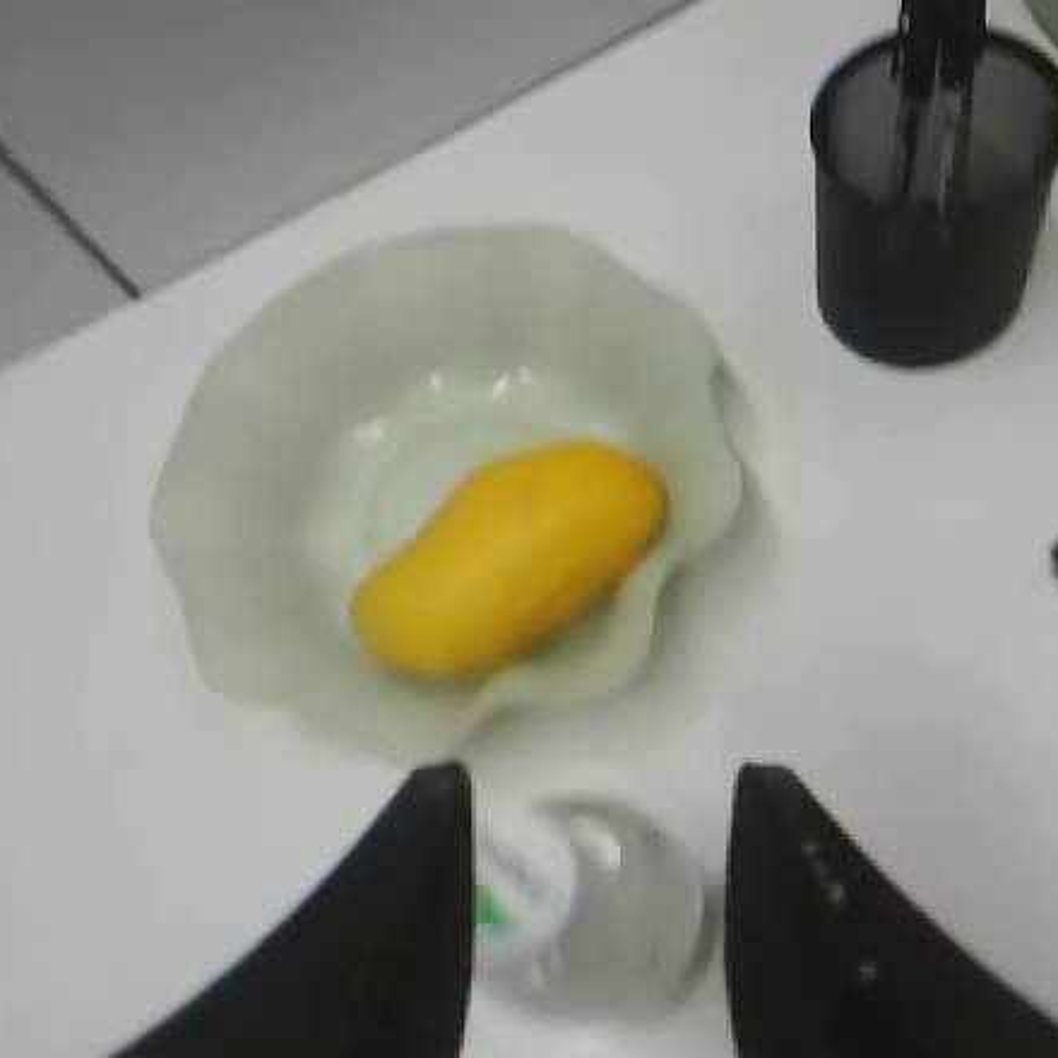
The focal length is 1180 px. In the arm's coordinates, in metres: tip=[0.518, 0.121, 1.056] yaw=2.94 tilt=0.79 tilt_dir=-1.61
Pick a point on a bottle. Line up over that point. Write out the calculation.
Bottle: at (595, 900)
Going straight down, the gripper lands at: (723, 986)
Gap right in the image ≈ -0.019 m
Gap up in the image ≈ 0.009 m
Image right, in the arm's axes = (cos(yaw), sin(yaw)) = (cos(2.94), sin(2.94)) = (-0.980, 0.200)
Image up, in the arm's axes = (-sin(yaw), cos(yaw)) = (-0.200, -0.980)
Move = gap right × image right + gap up × image up = -0.019 × (-0.980, 0.200) + 0.009 × (-0.200, -0.980) = (0.017, -0.013) m
Target = tip + move = (0.518, 0.121) + (0.017, -0.013) = (0.535, 0.108) m
Distance to move = √(0.017² + (-0.013)²) = 0.021 m
Lined up to begin with (within 0.02 m)? 0.021 ≥ 0.02, so no
